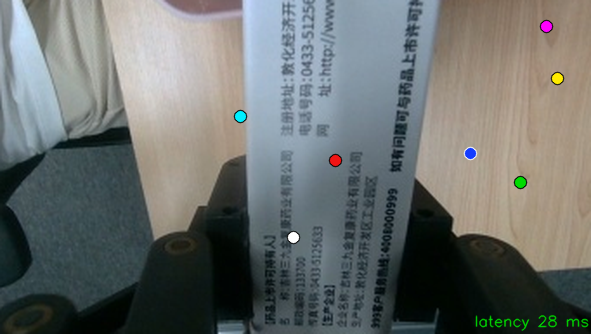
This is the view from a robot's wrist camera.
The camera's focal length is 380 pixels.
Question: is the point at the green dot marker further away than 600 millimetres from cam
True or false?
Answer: false

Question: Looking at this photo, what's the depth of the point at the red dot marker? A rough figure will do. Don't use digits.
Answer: sixty-five millimetres

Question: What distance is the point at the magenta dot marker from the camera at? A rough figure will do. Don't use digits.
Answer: three hundred eleven millimetres

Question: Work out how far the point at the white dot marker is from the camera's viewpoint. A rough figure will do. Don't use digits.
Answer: seventy-one millimetres

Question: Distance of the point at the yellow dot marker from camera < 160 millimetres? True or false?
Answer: false

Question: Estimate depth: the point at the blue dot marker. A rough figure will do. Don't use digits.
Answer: three hundred forty-eight millimetres

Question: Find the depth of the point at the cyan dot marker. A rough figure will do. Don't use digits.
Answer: three hundred seventeen millimetres

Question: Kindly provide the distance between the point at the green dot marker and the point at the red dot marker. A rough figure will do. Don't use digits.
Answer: three hundred sixty-two millimetres

